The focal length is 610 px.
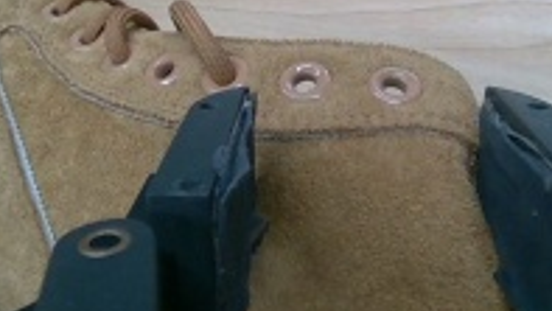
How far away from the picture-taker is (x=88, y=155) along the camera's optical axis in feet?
0.48

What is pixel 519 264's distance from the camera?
0.09 metres

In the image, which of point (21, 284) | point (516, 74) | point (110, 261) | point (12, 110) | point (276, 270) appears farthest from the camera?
point (516, 74)

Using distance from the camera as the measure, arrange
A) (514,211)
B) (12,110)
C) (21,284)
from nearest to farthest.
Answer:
1. (514,211)
2. (21,284)
3. (12,110)

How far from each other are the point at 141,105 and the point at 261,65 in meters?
0.03

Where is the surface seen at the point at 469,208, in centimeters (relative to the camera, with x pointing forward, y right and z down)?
(10.3, 3.3, 0.9)

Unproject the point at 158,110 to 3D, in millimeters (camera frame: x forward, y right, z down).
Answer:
(148, -28, -11)

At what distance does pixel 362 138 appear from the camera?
117 millimetres

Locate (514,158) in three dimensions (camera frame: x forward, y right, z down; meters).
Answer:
(0.089, 0.036, 0.000)

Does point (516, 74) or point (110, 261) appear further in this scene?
point (516, 74)

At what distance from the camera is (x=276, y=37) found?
0.27 metres

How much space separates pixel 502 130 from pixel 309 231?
38 millimetres

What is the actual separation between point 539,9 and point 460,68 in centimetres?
4.0

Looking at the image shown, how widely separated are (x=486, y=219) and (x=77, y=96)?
0.351 ft

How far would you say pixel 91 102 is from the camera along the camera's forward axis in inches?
6.15

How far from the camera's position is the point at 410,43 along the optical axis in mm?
244

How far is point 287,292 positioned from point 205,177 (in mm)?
37

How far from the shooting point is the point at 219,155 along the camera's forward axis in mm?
85

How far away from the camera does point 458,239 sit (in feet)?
0.32

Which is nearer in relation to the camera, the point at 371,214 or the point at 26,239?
the point at 371,214

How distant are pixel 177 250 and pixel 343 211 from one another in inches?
1.57

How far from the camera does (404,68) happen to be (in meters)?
0.13

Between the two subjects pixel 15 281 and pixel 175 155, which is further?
pixel 15 281
